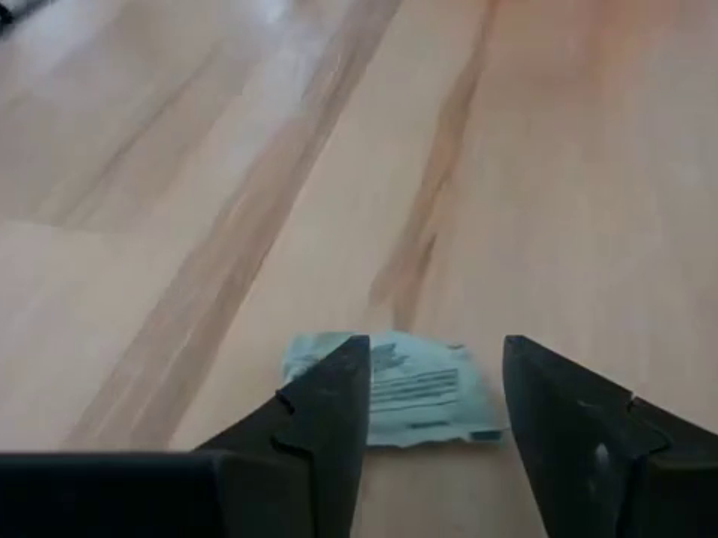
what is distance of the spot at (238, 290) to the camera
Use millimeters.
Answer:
About 139 mm.
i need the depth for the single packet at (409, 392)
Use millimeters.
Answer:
About 113 mm.
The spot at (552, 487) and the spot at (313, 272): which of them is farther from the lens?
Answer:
The spot at (313, 272).
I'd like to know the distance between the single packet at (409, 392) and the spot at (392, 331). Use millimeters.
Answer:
About 19 mm.
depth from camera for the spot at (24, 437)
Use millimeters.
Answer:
About 118 mm.
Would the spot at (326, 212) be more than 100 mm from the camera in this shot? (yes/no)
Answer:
Yes.
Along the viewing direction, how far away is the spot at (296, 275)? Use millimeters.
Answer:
About 141 mm.
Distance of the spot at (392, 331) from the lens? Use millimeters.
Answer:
About 126 mm.
